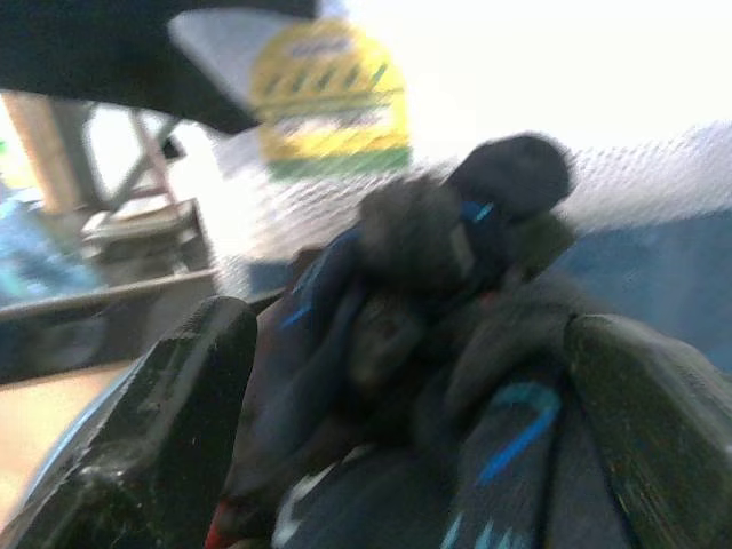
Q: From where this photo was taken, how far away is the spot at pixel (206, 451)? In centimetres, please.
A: 7.3 centimetres
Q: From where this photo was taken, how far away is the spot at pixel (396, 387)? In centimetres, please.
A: 16.9 centimetres
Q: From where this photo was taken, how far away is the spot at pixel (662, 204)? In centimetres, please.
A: 30.5 centimetres
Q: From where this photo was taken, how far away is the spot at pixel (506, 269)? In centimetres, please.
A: 18.1 centimetres
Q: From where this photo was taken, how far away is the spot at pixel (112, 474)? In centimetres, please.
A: 5.5 centimetres
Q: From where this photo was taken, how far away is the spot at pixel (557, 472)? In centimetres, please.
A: 9.3 centimetres
